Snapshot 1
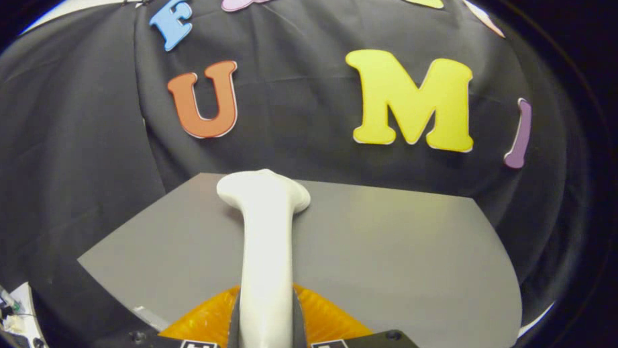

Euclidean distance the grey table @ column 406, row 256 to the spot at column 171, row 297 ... 22.5 cm
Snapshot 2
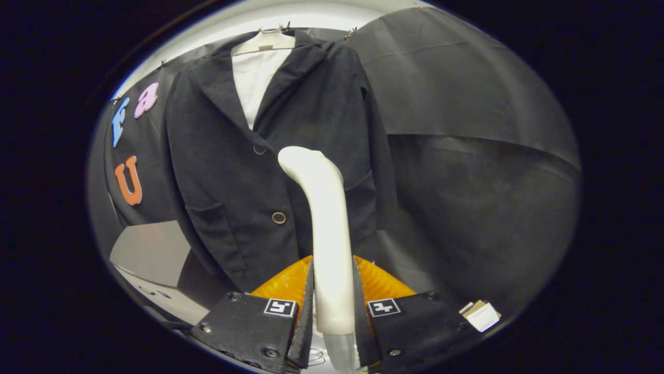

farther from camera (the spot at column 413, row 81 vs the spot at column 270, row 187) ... The spot at column 413, row 81
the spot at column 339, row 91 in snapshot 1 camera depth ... 54.8 cm
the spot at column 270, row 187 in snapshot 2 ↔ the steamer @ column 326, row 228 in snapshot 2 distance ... 14.6 cm
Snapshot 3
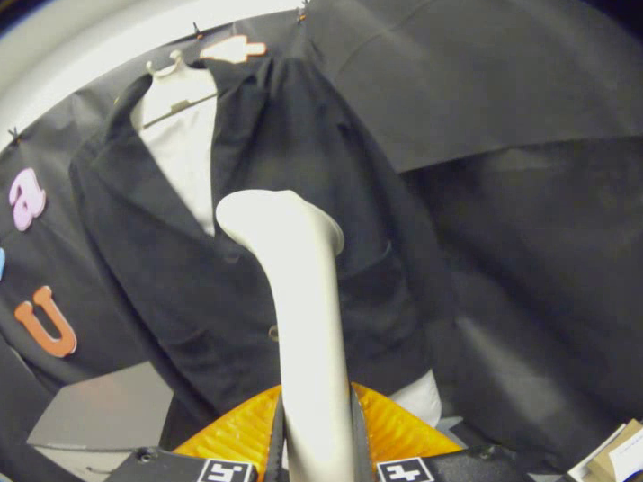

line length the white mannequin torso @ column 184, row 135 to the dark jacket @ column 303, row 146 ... 14.8 cm
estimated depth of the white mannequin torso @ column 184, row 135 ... 30.6 cm
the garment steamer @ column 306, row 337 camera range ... 12.3 cm
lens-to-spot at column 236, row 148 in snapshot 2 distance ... 20.5 cm
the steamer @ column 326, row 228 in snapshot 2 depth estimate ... 12.9 cm
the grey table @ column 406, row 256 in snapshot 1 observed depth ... 18.7 cm
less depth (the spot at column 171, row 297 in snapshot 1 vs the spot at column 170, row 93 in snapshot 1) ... The spot at column 171, row 297 in snapshot 1
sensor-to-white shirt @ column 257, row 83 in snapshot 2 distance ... 18.9 cm
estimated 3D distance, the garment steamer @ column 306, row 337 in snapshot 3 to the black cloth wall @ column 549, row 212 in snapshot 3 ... 48.2 cm
